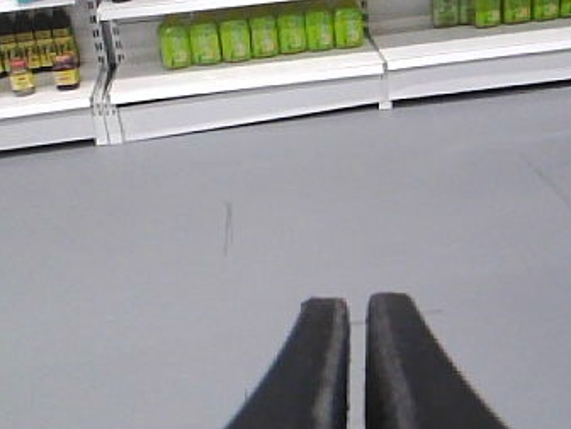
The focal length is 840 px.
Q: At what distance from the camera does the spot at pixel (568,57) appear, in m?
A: 2.77 m
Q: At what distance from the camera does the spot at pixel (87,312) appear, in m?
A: 1.93 m
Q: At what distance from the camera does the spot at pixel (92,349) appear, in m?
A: 1.80 m
